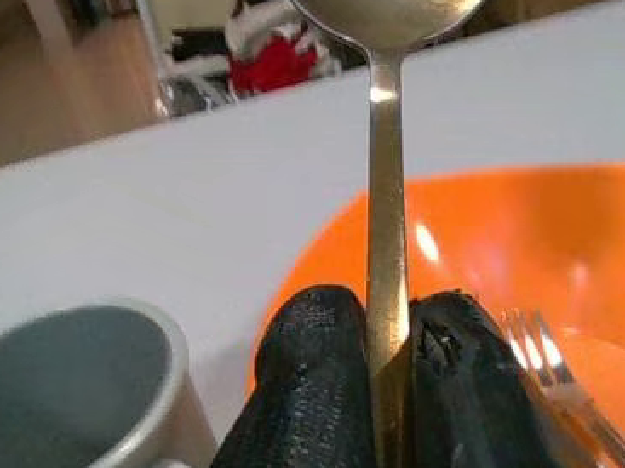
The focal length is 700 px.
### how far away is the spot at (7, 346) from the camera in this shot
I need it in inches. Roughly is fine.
Around 9 inches.

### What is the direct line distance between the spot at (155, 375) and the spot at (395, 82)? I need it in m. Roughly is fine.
About 0.13 meters apart.

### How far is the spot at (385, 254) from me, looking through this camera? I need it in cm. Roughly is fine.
I'd say 10 centimeters.

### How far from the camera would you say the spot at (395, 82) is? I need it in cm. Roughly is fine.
It's roughly 13 centimeters from the lens.

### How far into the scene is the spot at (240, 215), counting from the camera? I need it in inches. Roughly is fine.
It's 17 inches away.

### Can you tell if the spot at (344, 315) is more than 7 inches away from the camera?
no

